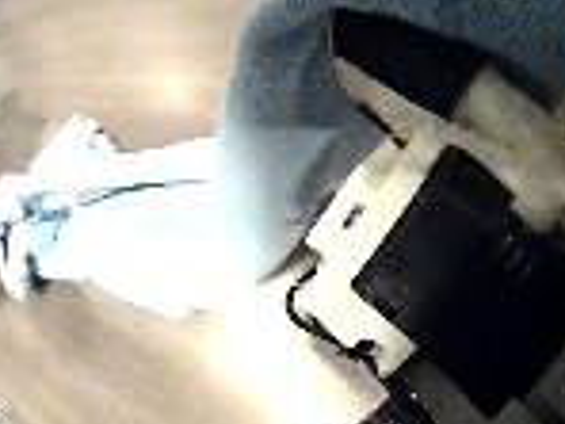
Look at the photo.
As seen in the photo, which lies farther from the camera: pixel (101, 66) or pixel (82, 395)?
pixel (101, 66)
Say whether pixel (154, 257) is located less than 0.11 m from the camera that shot this.
nope
Please report the distance between the lens and pixel (230, 410). A rough figure will do.
0.19 m
Let me know the depth of pixel (51, 399). A rough figure will do.
0.20 m
distance from camera to pixel (143, 261)? A rough figure will do.
0.21 m
In this picture, how far from the camera is pixel (158, 402)? A rough figure will do.
0.19 m
Distance from pixel (82, 395) to pixel (158, 402)? A rough figure will do.
0.10 m
How far is pixel (154, 257) to pixel (101, 66)? A rough figure will do.
0.27 m
